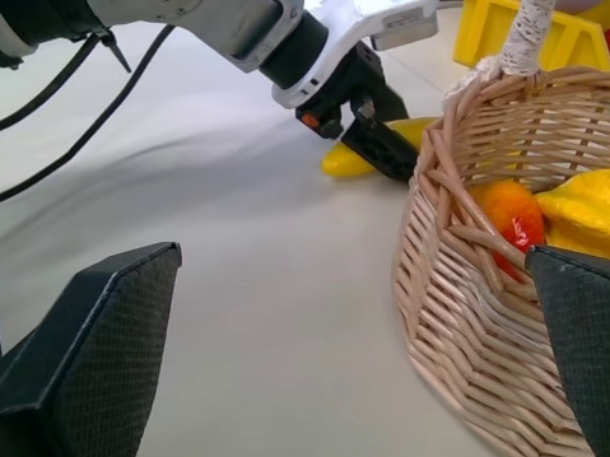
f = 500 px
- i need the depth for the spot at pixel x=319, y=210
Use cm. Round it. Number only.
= 32
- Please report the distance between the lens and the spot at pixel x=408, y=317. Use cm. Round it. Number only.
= 24
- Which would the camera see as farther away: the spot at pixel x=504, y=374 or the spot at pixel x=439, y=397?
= spot at pixel x=439, y=397
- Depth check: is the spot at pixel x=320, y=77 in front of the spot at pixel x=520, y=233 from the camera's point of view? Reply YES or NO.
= NO
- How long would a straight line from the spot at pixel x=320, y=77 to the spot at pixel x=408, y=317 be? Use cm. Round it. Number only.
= 15
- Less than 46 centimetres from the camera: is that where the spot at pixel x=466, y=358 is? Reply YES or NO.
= YES
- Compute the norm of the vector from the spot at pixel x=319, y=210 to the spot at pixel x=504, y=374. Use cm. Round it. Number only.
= 16
